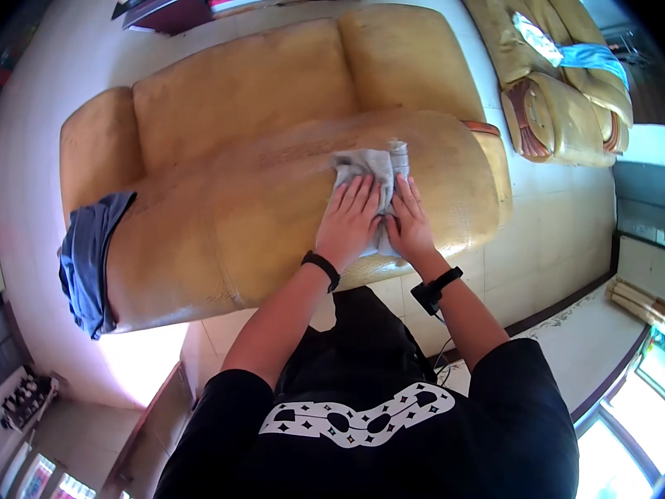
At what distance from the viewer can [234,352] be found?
1.015 ft

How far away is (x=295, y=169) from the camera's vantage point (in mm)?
495

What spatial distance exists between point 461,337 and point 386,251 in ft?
0.718

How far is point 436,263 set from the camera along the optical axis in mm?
469

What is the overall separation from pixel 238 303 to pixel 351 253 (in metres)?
0.277

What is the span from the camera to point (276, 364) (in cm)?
32.2

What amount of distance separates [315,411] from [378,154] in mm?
438

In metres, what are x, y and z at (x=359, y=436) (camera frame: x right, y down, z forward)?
(0.033, 0.214, 0.238)

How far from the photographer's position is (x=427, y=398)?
0.248 m

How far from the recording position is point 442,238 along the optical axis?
54.0 centimetres

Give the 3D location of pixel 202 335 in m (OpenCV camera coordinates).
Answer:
(-0.841, 0.539, 1.440)

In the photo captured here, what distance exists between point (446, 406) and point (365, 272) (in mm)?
341

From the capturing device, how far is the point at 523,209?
150.1 centimetres

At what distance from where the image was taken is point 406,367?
451mm

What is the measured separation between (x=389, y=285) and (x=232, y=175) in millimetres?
1034

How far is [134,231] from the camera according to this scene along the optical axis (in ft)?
1.558

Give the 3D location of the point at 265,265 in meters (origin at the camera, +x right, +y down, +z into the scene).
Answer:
(-0.133, 0.031, 0.501)
